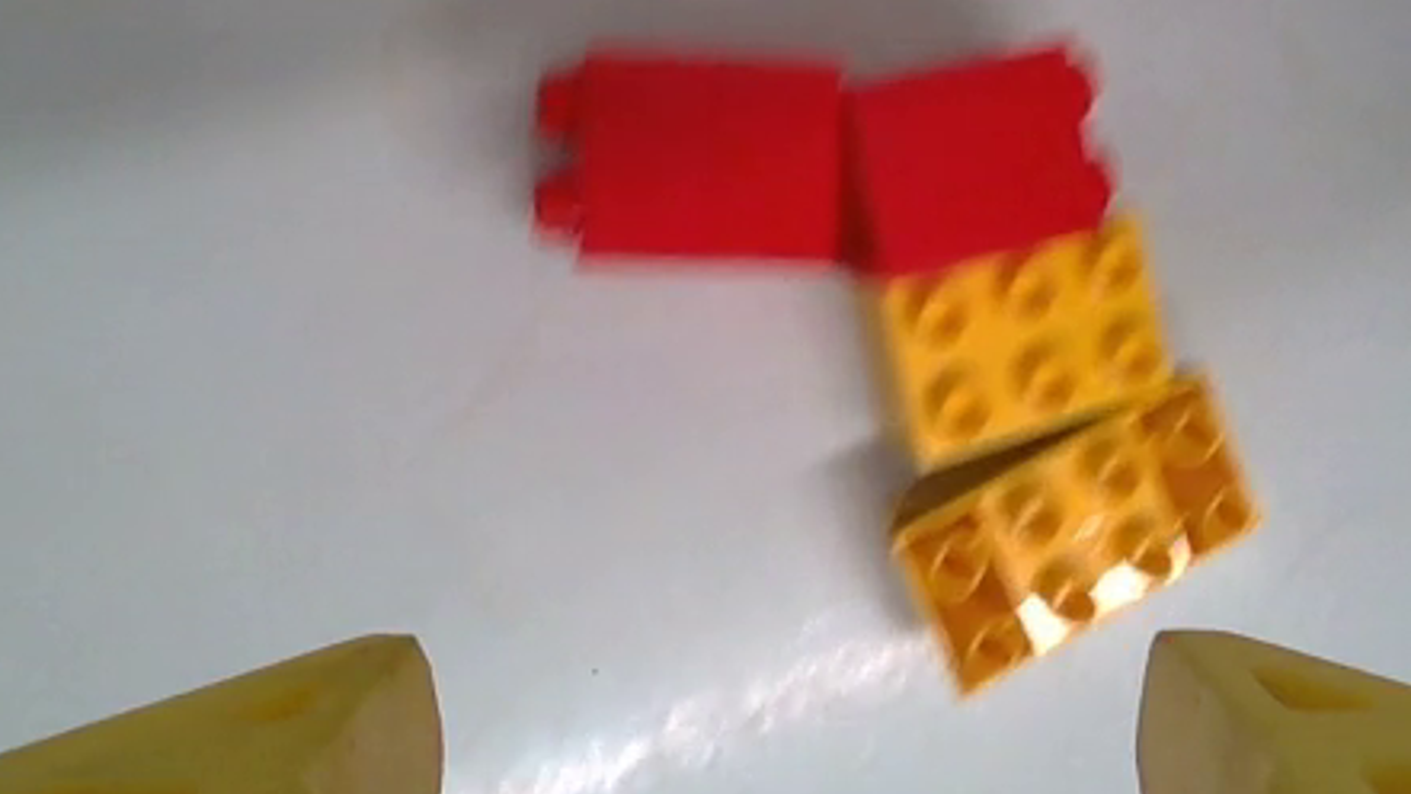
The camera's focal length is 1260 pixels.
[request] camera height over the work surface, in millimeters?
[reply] About 212 millimeters.
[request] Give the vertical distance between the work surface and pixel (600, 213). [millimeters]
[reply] About 31 millimeters.
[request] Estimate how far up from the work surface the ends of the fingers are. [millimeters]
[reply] About 124 millimeters.
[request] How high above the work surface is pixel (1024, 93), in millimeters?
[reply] About 31 millimeters.
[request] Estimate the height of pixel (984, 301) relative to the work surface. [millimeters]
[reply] About 20 millimeters.
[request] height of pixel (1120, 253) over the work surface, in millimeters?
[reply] About 20 millimeters.
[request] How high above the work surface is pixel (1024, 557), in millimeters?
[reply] About 19 millimeters.
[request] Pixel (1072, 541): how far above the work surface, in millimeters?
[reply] About 20 millimeters.
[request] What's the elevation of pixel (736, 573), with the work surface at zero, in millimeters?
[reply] About 0 millimeters.
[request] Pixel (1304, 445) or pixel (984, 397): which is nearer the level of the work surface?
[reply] Pixel (1304, 445).
